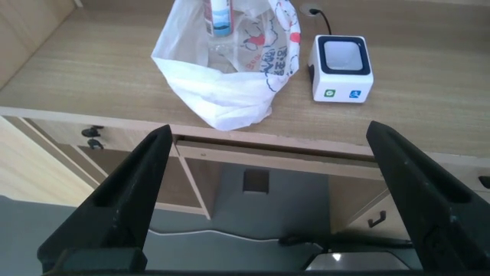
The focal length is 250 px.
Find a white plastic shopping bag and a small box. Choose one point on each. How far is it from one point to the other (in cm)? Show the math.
White plastic shopping bag: at (230, 96), depth ~ 40.1 cm
Small box: at (339, 64), depth ~ 44.0 cm
Offset in the image plane ~ 19.8 cm
Depth offset = 44.0 - 40.1 = 3.9 cm
Distance = sqrt(offset in the image plane**2 + depth offset**2) = sqrt(19.8**2 + 3.9**2) = 20.2 cm
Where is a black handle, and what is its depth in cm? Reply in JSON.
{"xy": [371, 223], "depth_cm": 80.8}
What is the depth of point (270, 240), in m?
1.019
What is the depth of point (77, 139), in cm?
55.3
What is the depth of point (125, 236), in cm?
8.4
